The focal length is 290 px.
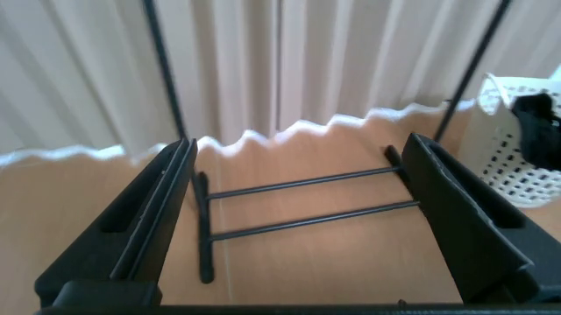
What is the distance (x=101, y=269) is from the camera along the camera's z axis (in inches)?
4.50

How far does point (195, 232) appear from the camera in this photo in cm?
91.3

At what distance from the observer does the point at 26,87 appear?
92.4 cm

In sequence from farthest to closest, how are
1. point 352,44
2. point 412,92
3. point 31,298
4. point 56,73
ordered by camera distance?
point 412,92 → point 352,44 → point 56,73 → point 31,298

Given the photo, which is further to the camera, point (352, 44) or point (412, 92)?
point (412, 92)

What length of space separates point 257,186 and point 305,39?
55.8 centimetres

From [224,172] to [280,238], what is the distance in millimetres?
351

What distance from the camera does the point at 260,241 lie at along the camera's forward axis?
89.7 centimetres

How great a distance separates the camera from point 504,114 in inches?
32.15

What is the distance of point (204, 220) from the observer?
90.6cm

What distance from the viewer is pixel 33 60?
869 mm

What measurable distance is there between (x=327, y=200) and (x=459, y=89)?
523 mm

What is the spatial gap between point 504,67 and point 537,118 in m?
0.729

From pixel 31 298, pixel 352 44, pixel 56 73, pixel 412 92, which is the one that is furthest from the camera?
pixel 412 92

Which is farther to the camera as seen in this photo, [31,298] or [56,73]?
[56,73]

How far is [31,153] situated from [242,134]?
0.829m

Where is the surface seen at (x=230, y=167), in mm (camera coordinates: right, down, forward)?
(-186, 40, 1122)

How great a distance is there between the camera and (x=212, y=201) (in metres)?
1.003

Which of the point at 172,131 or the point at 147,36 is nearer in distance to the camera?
the point at 147,36

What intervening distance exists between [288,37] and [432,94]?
0.794 metres

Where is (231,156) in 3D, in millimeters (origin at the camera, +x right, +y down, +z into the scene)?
(-187, -5, 1171)

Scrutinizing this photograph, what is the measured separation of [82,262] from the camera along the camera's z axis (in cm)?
11.6

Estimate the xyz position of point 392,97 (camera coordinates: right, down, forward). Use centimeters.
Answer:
(52.2, -27.3, 129.7)
